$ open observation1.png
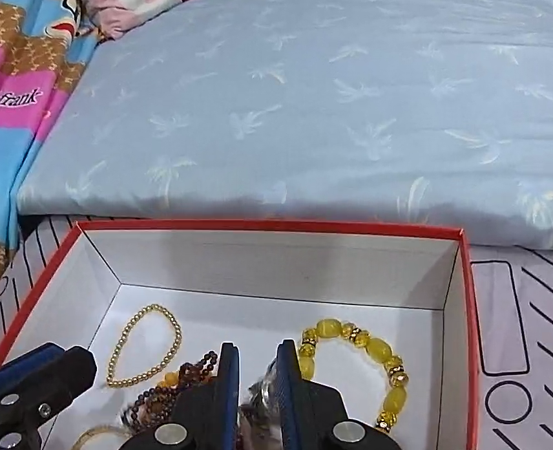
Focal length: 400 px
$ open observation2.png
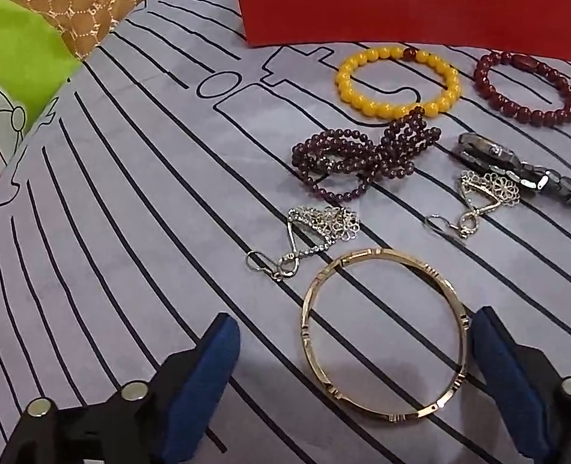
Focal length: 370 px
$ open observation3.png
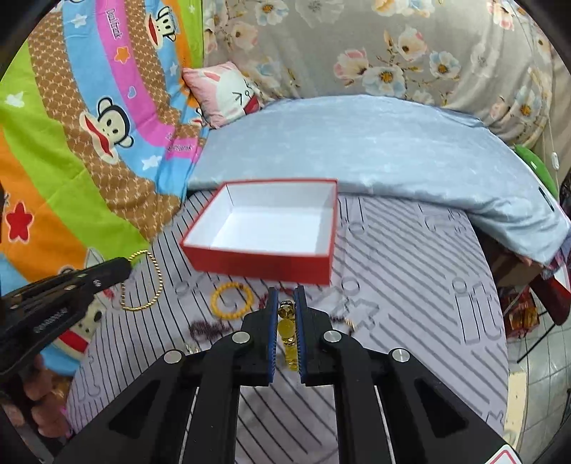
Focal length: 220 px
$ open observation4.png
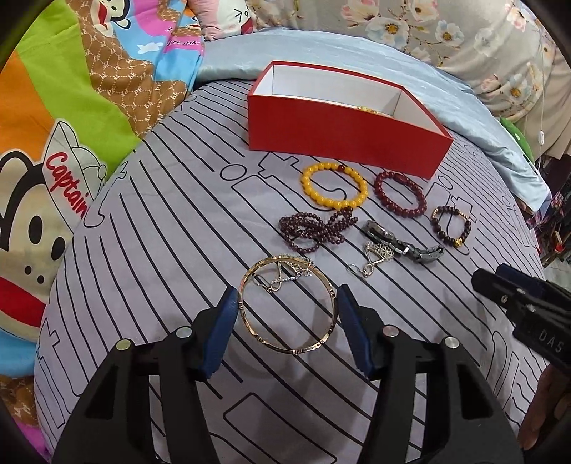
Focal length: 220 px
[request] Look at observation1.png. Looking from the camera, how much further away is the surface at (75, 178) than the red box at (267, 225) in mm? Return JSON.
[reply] {"answer_mm": 128}
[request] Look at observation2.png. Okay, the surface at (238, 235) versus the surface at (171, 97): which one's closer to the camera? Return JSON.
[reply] {"answer": "surface at (238, 235)"}
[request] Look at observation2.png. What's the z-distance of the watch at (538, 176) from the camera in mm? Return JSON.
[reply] {"answer_mm": 126}
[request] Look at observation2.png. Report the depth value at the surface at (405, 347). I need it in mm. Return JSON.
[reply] {"answer_mm": 113}
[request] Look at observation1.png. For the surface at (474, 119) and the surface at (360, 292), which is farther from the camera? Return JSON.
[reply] {"answer": "surface at (474, 119)"}
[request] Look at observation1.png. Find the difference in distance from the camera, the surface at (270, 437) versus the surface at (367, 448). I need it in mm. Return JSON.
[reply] {"answer_mm": 105}
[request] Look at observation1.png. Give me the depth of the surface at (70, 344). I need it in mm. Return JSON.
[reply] {"answer_mm": 226}
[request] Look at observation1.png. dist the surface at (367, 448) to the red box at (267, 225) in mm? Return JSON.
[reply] {"answer_mm": 143}
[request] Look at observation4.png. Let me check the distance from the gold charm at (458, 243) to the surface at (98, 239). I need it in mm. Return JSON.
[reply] {"answer_mm": 359}
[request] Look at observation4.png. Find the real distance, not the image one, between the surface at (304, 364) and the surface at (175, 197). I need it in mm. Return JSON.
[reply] {"answer_mm": 173}
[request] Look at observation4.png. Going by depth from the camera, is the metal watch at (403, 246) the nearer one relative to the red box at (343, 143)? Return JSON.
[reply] {"answer": true}
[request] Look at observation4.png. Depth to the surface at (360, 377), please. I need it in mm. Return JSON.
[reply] {"answer_mm": 116}
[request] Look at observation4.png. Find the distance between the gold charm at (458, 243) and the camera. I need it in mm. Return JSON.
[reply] {"answer_mm": 178}
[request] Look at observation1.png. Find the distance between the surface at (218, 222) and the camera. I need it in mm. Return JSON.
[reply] {"answer_mm": 211}
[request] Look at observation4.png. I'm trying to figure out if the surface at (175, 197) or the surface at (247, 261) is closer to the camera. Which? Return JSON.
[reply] {"answer": "surface at (247, 261)"}
